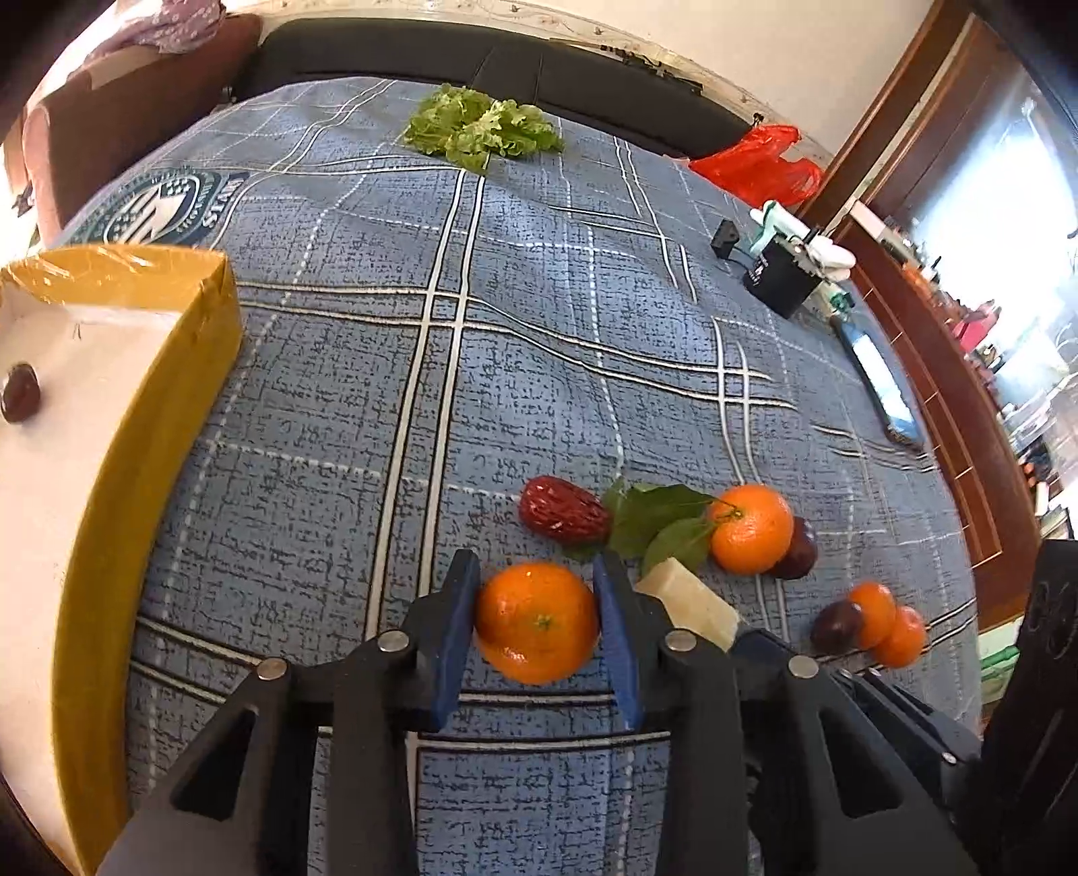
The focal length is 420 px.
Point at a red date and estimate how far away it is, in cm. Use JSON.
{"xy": [562, 509], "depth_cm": 13.2}
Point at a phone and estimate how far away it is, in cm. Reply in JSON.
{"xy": [883, 387], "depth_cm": 30.1}
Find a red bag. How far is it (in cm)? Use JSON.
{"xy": [761, 165], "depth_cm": 75.6}
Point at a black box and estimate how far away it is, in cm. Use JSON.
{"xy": [781, 276], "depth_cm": 27.7}
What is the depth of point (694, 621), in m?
0.109
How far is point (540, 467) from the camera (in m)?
0.154
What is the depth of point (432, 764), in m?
0.093
